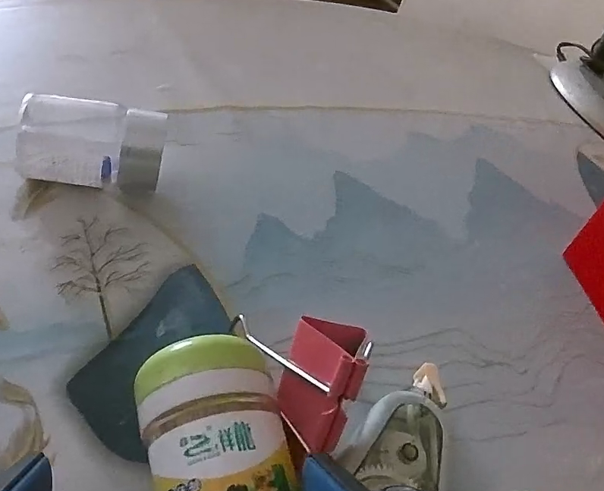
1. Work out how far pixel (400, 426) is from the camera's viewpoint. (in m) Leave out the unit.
0.205
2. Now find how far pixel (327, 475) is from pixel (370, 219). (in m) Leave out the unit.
0.196
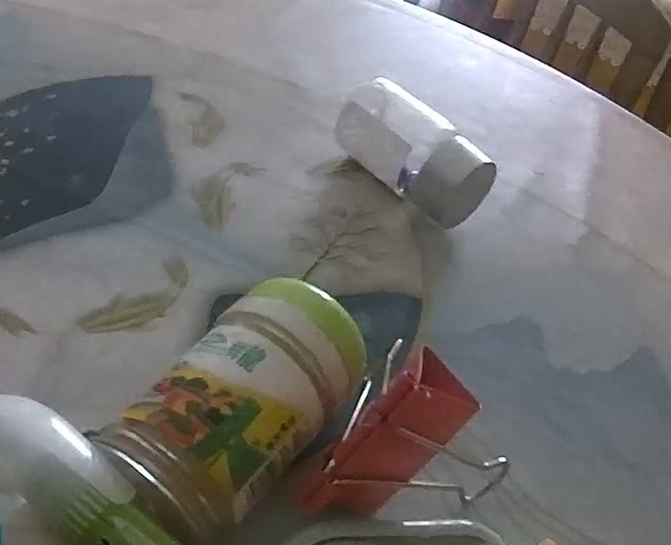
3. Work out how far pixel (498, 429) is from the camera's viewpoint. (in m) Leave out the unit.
0.230
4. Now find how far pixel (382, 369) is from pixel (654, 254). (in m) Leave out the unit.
0.195
